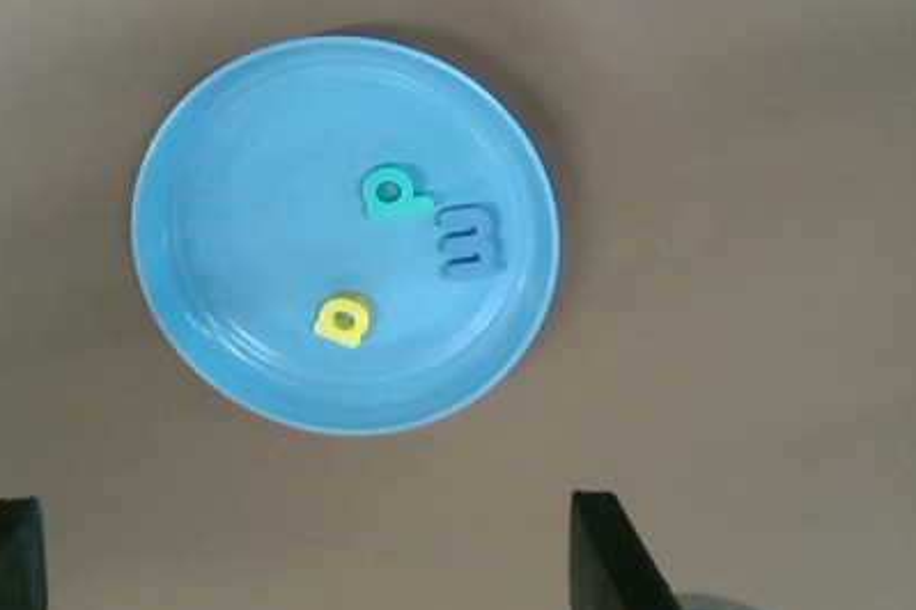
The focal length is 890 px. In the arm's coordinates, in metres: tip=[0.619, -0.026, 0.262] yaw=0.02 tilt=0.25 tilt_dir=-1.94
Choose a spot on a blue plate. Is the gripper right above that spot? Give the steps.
Blue plate: pixel (223, 280)
Going straight down, the gripper lands at: (397, 132)
Error right in the image ≈ -0.087 m
Error up in the image ≈ -0.075 m
Image right, in the arm's axes = (cos(yaw), sin(yaw)) = (cos(0.02), sin(0.02)) = (1.000, 0.020)
Image up, in the arm's axes = (-sin(yaw), cos(yaw)) = (-0.020, 1.000)
Move = error right × image right + error up × image up = -0.087 × (1.000, 0.020) + (-0.075) × (-0.020, 1.000) = (-0.085, -0.077) m
Goal = tip + move = (0.619, -0.026) + (-0.085, -0.077) = (0.534, -0.103) m
Length of the move = √((-0.085)² + (-0.077)²) = 0.115 m
Lined up (within 0.02 m)? 0.115 ≥ 0.02, so no
